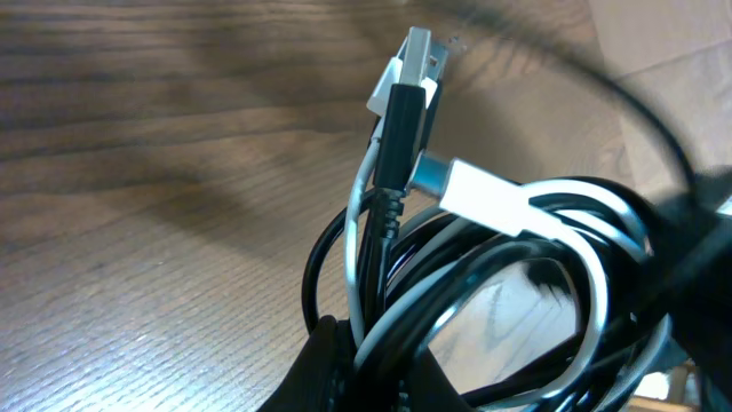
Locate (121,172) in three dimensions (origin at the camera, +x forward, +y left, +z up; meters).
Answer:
(0.164, 0.110, 0.015)

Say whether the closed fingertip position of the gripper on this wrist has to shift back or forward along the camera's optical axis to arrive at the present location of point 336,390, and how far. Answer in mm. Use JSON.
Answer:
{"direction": "back", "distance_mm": 22}

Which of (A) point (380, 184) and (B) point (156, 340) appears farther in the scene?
(B) point (156, 340)

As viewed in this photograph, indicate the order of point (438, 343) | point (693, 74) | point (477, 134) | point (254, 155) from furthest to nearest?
point (693, 74), point (477, 134), point (438, 343), point (254, 155)

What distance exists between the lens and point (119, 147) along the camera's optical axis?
165mm

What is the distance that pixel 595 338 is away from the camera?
10.2 cm

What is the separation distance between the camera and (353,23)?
0.269 meters

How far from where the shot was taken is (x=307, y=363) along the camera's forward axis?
6.9 cm

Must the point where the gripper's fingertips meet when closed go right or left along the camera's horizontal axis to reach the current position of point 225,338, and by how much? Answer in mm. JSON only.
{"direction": "left", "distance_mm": 71}

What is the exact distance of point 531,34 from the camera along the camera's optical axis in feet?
1.559

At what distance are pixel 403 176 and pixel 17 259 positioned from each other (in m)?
0.152

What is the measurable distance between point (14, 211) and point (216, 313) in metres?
0.090

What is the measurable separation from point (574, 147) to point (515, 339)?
0.311 m

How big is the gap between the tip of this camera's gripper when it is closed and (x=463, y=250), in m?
0.034

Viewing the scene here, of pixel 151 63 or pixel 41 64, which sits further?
pixel 151 63

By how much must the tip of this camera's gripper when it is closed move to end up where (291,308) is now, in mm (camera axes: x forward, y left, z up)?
(116, 43, -24)

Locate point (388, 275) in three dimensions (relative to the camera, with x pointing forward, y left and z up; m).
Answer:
(0.092, -0.005, -0.017)

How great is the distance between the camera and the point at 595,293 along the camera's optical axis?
0.101 m

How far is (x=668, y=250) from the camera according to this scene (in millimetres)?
112

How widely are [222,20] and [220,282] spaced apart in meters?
0.142

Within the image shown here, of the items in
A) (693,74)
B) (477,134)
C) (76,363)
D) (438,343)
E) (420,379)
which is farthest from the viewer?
(693,74)

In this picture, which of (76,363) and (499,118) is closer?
(76,363)

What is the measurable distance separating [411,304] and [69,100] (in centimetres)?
16.7

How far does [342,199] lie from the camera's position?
0.800ft

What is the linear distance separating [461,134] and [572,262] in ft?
0.846

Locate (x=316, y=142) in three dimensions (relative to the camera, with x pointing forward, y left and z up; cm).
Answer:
(23.5, 3.3, 4.1)

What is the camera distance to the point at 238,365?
0.188 metres
